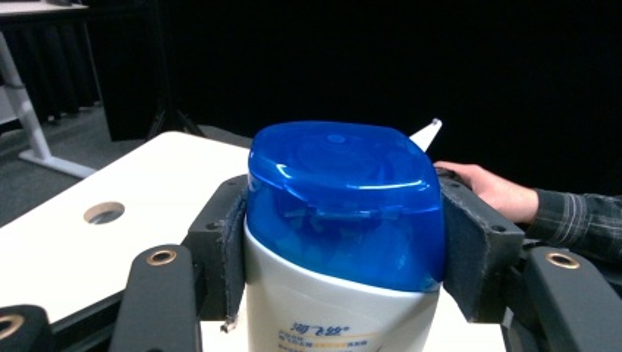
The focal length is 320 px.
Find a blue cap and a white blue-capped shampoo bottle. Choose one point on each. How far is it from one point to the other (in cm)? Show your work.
Blue cap: pixel (344, 210), depth ≈ 7.0 cm
White blue-capped shampoo bottle: pixel (344, 241), depth ≈ 7.1 cm
Offset in the image plane ≈ 0.7 cm
Depth offset = 7.1 - 7.0 = 0.1 cm
Distance = √(offset in the image plane² + depth offset²) = √(0.7² + 0.1²) = 0.7 cm
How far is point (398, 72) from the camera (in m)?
1.167
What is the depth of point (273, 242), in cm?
7.5
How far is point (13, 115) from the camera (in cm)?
155.7
